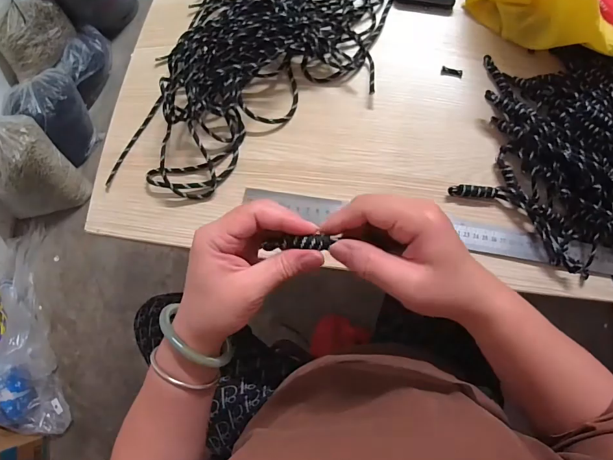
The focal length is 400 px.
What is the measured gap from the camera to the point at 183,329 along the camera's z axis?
0.938ft

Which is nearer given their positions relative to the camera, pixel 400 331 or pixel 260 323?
pixel 400 331

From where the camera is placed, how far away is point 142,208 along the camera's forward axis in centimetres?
42.6

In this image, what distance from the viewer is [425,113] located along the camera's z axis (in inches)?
16.16

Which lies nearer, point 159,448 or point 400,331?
point 159,448

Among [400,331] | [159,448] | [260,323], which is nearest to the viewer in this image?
[159,448]

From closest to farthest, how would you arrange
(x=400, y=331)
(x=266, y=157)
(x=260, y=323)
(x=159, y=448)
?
(x=159, y=448) < (x=266, y=157) < (x=400, y=331) < (x=260, y=323)

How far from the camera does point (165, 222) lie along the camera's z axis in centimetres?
41.8

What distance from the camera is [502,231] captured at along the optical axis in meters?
0.373

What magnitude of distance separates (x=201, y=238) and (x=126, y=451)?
0.230 meters

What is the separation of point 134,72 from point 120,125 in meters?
0.079

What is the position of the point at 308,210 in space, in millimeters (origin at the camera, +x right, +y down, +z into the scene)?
(3, -20, 405)

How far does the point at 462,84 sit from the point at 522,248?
7.57 inches

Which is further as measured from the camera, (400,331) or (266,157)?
(400,331)

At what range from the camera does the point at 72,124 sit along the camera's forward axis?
3.639 ft

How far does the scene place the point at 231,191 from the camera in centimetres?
41.5

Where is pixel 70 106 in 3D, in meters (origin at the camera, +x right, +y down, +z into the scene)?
(-0.765, -0.417, 1.105)

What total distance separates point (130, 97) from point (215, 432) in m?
0.473

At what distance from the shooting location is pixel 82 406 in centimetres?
110.3

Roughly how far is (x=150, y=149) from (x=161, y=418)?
0.299 m

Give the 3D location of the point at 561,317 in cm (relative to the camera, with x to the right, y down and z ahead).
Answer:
(77.6, 25.2, 100.8)

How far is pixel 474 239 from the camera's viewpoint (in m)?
0.376

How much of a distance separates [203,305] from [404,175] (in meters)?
0.239
